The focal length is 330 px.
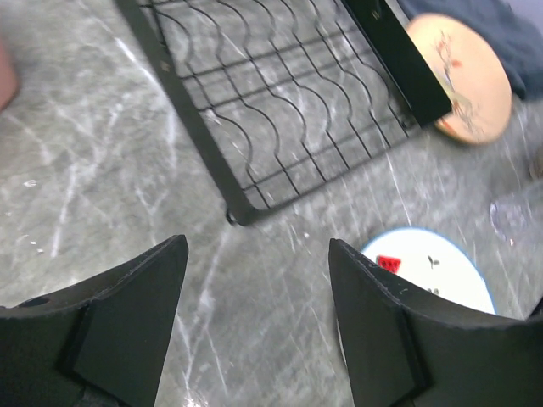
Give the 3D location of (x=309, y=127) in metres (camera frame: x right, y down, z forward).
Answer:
(0.046, -0.092, 0.391)

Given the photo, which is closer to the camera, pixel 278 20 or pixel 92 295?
pixel 92 295

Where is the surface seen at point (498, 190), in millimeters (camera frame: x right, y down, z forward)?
(327, -22, 471)

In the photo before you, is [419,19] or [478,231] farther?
[419,19]

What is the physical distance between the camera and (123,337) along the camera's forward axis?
8.8cm

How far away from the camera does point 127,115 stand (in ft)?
1.062

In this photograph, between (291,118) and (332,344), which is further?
(291,118)

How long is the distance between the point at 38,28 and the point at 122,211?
0.661 feet

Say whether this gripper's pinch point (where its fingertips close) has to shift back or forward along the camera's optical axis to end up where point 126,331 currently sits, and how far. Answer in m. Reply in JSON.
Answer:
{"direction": "back", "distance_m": 0.059}

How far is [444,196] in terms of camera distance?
1.415ft

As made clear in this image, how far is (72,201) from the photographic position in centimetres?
28.6

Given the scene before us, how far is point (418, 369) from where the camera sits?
6.0 centimetres

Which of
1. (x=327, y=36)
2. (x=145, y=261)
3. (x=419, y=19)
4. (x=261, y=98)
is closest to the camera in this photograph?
(x=145, y=261)

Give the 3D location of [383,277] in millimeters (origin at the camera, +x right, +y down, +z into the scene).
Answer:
(33, 21, 97)

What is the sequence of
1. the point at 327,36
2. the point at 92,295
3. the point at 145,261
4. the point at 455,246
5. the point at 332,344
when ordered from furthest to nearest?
1. the point at 327,36
2. the point at 455,246
3. the point at 332,344
4. the point at 145,261
5. the point at 92,295

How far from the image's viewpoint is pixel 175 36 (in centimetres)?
36.6

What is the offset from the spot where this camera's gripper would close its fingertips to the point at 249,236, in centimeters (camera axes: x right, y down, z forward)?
(-1.5, 1.3, 18.0)

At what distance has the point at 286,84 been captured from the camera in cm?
39.8

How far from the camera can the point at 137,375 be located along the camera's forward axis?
0.097 metres

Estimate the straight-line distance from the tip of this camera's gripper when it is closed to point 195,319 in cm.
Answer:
17.6

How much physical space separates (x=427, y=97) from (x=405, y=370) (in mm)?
410

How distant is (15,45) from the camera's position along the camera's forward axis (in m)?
0.307

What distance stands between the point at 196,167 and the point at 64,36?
0.184 meters

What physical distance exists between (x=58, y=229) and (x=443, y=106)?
0.420m

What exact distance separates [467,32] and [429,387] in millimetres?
604

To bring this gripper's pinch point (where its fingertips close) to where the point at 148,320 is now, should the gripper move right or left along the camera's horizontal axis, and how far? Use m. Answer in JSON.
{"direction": "left", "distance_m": 0.033}

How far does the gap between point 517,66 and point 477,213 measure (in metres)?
0.278
